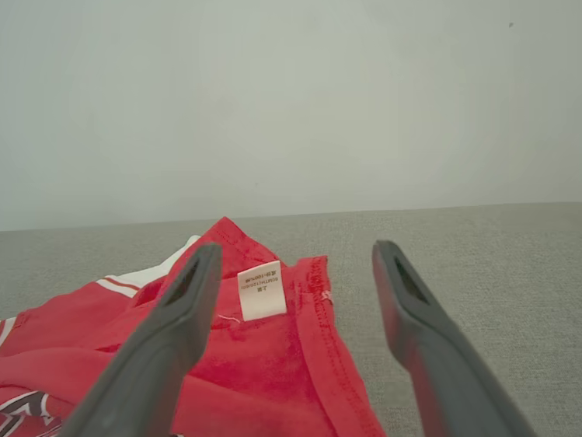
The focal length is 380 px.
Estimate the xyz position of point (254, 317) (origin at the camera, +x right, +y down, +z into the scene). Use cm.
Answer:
(-2.1, 5.8, 22.1)

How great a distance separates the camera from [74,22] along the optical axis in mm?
590

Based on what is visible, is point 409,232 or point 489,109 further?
point 489,109

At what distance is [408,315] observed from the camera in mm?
82

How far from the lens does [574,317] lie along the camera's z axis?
25.2 cm

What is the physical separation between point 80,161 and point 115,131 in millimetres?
92

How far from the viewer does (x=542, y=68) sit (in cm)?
50.9

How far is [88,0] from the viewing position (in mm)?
574

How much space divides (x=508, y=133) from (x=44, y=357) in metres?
0.601

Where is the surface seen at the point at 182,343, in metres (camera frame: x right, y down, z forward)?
(-0.023, 0.027, 0.082)

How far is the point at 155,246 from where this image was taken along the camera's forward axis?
1.423ft

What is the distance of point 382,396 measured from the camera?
0.710ft

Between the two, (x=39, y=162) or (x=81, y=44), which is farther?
(x=39, y=162)

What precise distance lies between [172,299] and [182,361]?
0.049 ft

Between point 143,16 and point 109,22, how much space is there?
5.4 cm

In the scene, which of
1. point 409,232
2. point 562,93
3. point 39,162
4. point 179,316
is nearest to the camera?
point 179,316

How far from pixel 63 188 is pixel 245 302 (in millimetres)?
619

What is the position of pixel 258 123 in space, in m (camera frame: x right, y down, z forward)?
(-0.050, -0.147, 0.600)

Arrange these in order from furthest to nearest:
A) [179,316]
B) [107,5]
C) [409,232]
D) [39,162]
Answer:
[39,162] → [107,5] → [409,232] → [179,316]

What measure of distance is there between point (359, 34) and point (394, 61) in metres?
0.060

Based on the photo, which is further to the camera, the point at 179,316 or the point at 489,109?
the point at 489,109

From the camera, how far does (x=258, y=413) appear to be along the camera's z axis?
18.0 cm

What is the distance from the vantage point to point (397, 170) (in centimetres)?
59.2
